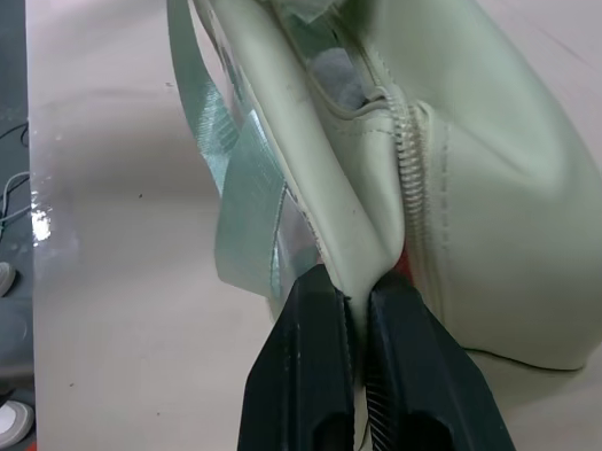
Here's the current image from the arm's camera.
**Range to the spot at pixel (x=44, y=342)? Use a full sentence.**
The range from the camera to the spot at pixel (x=44, y=342) is 23.8 cm.

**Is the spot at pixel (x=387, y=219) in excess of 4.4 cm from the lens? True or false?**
true

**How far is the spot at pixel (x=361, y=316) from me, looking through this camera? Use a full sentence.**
Relative to the camera, the spot at pixel (x=361, y=316) sits at a depth of 7.6 cm.

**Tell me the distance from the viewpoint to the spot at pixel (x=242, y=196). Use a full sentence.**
From the lens, the spot at pixel (x=242, y=196) is about 11.2 cm away.

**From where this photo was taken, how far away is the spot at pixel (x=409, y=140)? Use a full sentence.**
The distance from the camera to the spot at pixel (x=409, y=140) is 9.4 cm.

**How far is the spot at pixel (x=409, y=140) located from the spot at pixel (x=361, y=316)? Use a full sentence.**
The distance separating the spot at pixel (x=409, y=140) and the spot at pixel (x=361, y=316) is roughly 3.9 cm.

